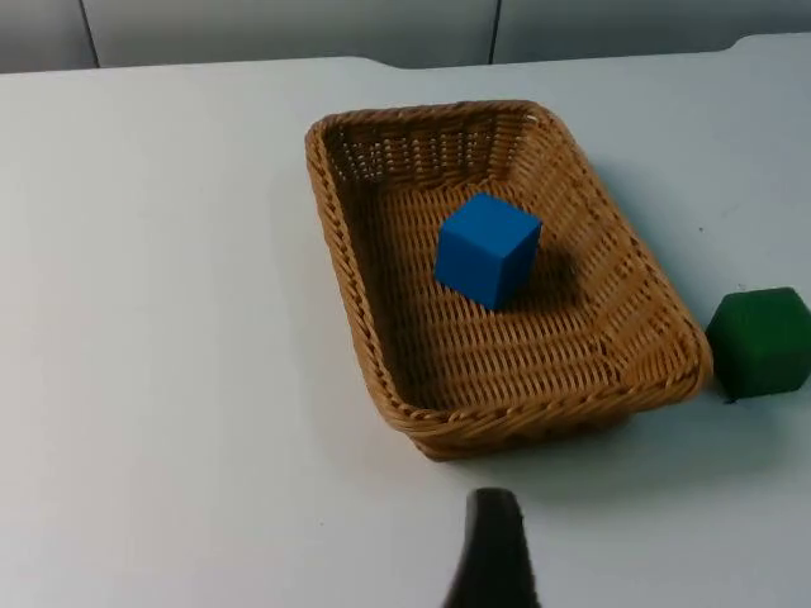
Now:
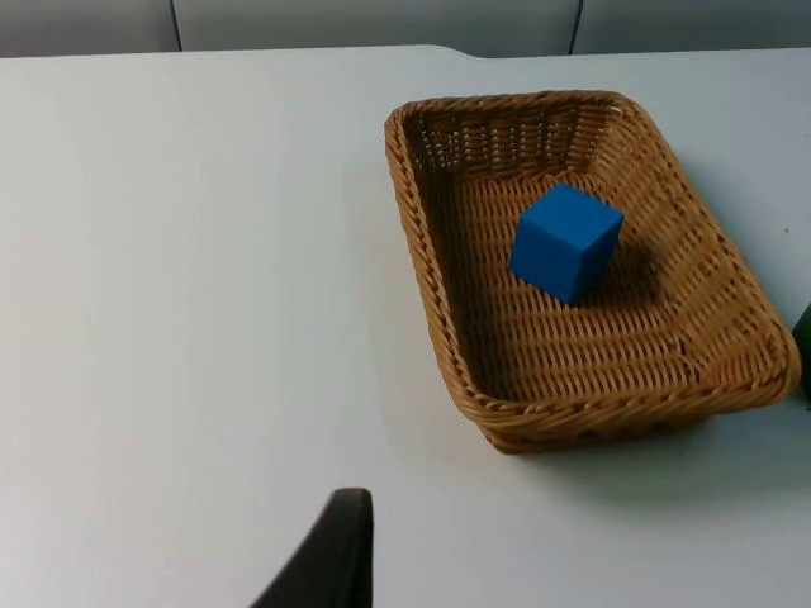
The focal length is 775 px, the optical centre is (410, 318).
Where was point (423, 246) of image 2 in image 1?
[346, 259]
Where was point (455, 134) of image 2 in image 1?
[377, 146]
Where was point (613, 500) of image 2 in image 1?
[541, 502]
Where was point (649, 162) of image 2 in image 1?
[565, 169]
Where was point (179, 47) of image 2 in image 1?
[96, 63]
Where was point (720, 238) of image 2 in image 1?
[633, 241]
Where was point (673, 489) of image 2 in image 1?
[598, 487]
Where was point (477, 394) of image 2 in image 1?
[401, 405]
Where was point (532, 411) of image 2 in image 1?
[456, 418]
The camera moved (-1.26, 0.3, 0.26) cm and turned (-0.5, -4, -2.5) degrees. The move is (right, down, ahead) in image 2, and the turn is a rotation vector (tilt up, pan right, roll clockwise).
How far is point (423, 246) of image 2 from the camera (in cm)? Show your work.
In image 1: (346, 259)
Lens distortion: small
With the camera's turn undone = (346, 259) rotated by (0.5, 4, 2.5) degrees = (403, 251)
Shift in x = 403 - 423 = -20 px
Pixels from centre = 403 - 410 = -7 px
Depth = (focal length * move right - pixels from centre * move ahead) / shift = (775 * (-1.26) - (-7) * 0.26) / (-20) = (-976.5 - (-1.82)) / (-20) = -974.68 / (-20) = 48.7 cm
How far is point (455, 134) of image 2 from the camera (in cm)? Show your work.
In image 1: (377, 146)
Lens distortion: small
With the camera's turn undone = (377, 146) rotated by (0.5, 4, 2.5) degrees = (439, 139)
Shift in x = 439 - 455 = -16 px
Pixels from centre = 439 - 410 = 29 px
Depth = (focal length * move right - pixels from centre * move ahead) / shift = (775 * (-1.26) - 29 * 0.26) / (-16) = (-976.5 - 7.54) / (-16) = -984.04 / (-16) = 61.5 cm
